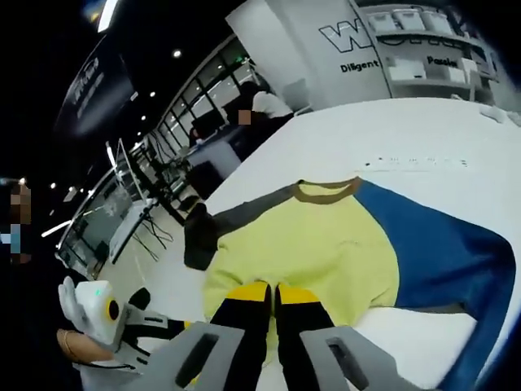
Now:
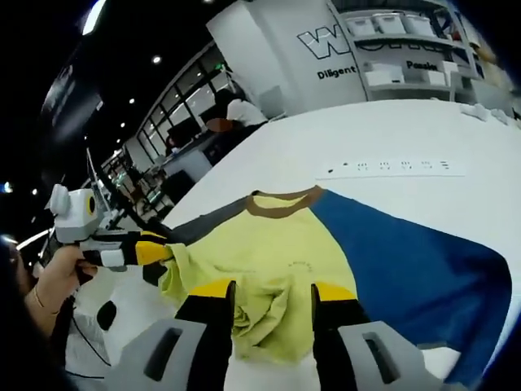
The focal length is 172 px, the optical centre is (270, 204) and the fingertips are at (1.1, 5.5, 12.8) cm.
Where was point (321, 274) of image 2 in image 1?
[368, 250]
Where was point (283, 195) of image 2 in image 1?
[328, 184]
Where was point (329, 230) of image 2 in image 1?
[372, 214]
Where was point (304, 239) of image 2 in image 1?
[351, 222]
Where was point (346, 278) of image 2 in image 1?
[388, 253]
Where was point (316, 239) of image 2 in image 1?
[361, 221]
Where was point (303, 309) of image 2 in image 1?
[355, 279]
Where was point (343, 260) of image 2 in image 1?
[385, 238]
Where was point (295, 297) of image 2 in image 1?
[348, 269]
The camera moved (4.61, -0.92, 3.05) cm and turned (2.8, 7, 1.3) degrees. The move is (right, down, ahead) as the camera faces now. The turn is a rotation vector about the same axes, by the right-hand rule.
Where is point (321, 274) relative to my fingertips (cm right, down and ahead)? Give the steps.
Match in image 1: (368, 250)
Lens distortion: too large to triangulate
Depth by eye ≈ 16.2 cm
Right of the camera ≈ 5.3 cm
Down from the camera ≈ 7.2 cm
From the fingertips = (right, down, depth) - fingertips = (5.3, 7.2, 16.2) - (1.1, 5.5, 12.8) = (4.2, 1.7, 3.4) cm
Between the fingers? no
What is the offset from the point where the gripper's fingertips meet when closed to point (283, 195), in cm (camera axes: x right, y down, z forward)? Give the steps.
Match in image 1: (328, 184)
Lens distortion: too large to triangulate
Depth by eye ≈ 29.8 cm
Right of the camera ≈ 2.3 cm
Down from the camera ≈ -1.4 cm
From the fingertips = (right, down, depth) - fingertips = (2.3, -1.4, 29.8) - (1.1, 5.5, 12.8) = (1.2, -6.9, 17.0) cm
Between the fingers? no
